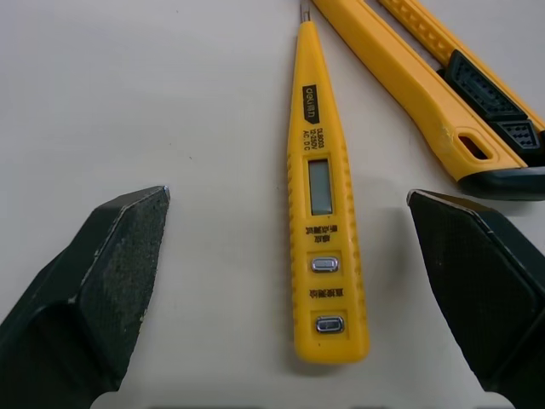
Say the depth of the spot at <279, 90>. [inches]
4.8 inches.

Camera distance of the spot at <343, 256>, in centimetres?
8.8 centimetres.

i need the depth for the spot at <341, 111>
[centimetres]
12.1 centimetres.

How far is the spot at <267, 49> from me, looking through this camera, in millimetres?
130 millimetres.

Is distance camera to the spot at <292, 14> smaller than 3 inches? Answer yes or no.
No.

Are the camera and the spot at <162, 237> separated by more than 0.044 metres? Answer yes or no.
Yes.

